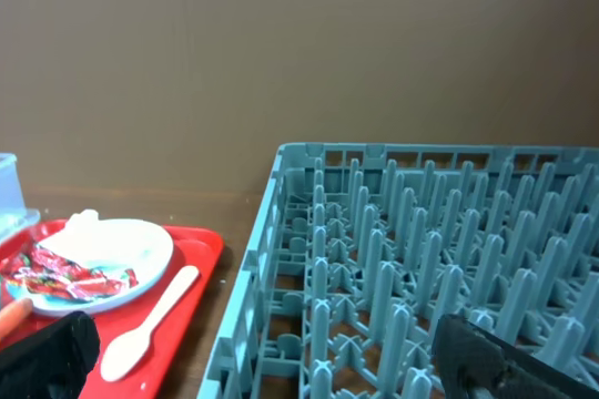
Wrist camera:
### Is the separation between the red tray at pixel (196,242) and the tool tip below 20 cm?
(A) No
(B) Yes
A

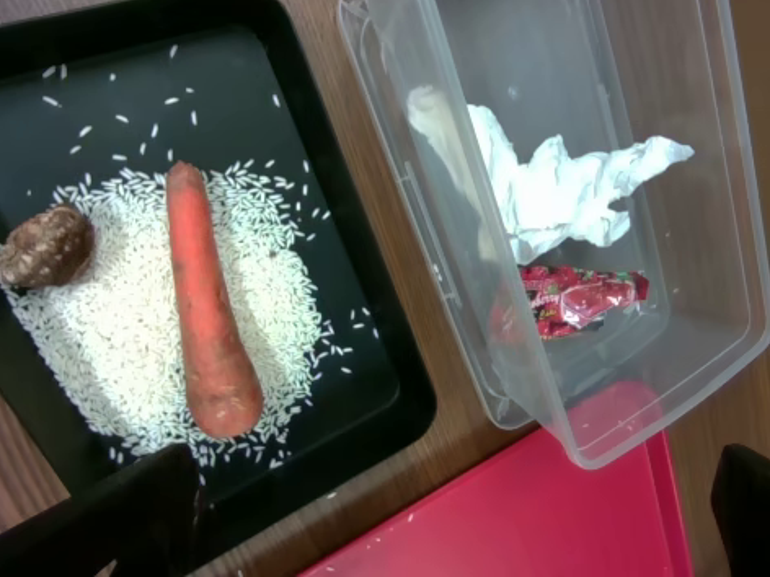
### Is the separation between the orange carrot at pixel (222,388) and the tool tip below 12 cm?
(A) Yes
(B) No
B

